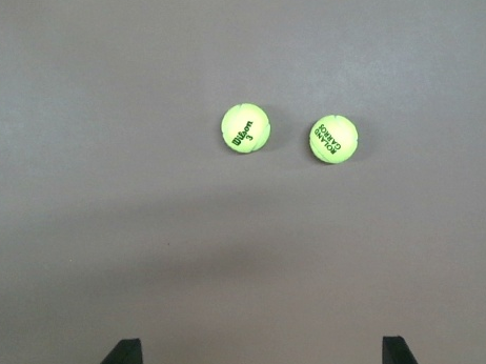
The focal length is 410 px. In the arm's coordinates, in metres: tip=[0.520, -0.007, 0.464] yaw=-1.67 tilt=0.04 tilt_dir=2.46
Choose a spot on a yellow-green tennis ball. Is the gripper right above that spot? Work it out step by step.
Yellow-green tennis ball: pixel (246, 126)
Where the gripper would land: (286, 189)
Offset right in the picture ≈ -0.051 m
Offset up in the picture ≈ 0.094 m
Picture right, in the arm's axes = (cos(yaw), sin(yaw)) = (cos(-1.67), sin(-1.67)) = (-0.099, -0.995)
Picture up, in the arm's axes = (-sin(yaw), cos(yaw)) = (0.995, -0.099)
Move = offset right * picture right + offset up * picture up = -0.051 * (-0.099, -0.995) + 0.094 * (0.995, -0.099) = (0.099, 0.041) m
New position = tip + move = (0.520, -0.007) + (0.099, 0.041) = (0.619, 0.034) m
Distance to move = sqrt(0.099^2 + 0.041^2) = 0.107 m
Lined up (within 0.02 m)? 0.107 >= 0.02, so no
